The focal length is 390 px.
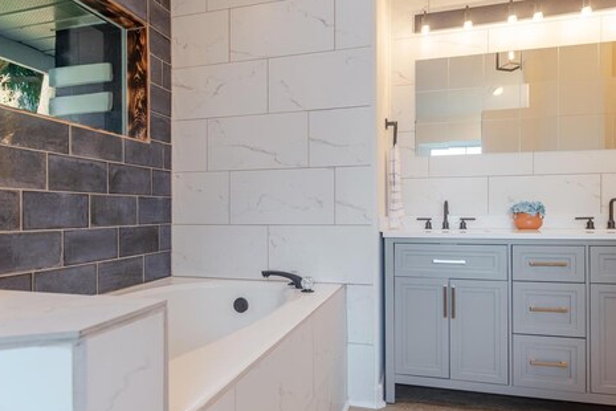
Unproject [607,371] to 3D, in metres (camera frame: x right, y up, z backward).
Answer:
(1.39, -0.77, -1.73)

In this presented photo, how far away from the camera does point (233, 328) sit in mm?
2008

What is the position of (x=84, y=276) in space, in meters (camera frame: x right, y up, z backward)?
(-0.95, -0.31, -1.70)

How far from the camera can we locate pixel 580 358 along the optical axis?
1.76m

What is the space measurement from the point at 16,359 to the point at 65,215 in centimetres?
127

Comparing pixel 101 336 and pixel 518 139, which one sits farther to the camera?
pixel 518 139

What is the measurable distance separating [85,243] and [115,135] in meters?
0.53

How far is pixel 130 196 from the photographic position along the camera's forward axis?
6.54 ft

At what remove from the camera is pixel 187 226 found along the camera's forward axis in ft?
7.61

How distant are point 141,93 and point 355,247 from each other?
139cm

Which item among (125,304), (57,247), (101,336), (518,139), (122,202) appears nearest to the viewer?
(101,336)

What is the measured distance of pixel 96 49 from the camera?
1906mm

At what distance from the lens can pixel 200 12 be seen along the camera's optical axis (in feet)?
7.57

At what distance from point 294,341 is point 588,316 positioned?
1450 mm

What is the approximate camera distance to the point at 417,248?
1985 millimetres

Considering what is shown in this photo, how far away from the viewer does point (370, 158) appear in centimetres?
198

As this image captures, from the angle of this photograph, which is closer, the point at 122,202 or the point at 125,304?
the point at 125,304

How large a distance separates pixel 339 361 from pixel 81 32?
75.6 inches

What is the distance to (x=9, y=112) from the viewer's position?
1424 mm

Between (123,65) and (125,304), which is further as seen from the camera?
(123,65)

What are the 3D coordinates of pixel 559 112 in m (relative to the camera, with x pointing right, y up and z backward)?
(1.51, 0.56, -2.31)

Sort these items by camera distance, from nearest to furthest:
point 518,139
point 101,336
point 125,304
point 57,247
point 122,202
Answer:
point 101,336 → point 125,304 → point 57,247 → point 122,202 → point 518,139

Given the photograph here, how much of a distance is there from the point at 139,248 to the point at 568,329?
2159mm
